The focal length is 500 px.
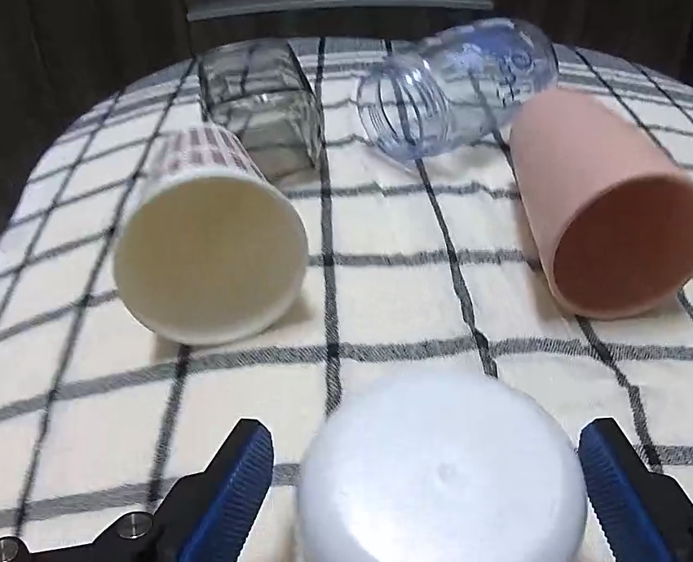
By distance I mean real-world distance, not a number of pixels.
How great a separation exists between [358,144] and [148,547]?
27.1cm

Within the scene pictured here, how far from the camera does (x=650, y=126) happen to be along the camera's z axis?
12.50 inches

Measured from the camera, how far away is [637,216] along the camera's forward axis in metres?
0.184

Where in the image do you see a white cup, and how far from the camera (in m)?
(442, 513), 0.083 m

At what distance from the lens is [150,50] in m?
0.920

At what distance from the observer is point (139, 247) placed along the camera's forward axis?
6.52 inches

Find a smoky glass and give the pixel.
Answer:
(265,114)

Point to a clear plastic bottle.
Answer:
[456, 90]

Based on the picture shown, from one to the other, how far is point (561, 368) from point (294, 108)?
0.185m

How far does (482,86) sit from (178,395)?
21.5cm

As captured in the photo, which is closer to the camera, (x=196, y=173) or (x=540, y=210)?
(x=196, y=173)

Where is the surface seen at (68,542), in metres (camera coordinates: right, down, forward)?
(-0.102, 0.089, 0.140)

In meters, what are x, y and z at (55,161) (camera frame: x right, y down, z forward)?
(-0.227, -0.091, 0.332)

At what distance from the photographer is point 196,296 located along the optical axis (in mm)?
185

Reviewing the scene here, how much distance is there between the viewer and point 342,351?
0.195 m

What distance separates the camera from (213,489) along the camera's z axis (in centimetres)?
8.8

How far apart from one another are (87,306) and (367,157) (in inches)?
7.01

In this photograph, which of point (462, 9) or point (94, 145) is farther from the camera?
point (462, 9)

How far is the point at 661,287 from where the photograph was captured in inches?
7.35

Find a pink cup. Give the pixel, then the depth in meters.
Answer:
(611,212), 0.189 meters

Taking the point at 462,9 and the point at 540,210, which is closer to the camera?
the point at 540,210
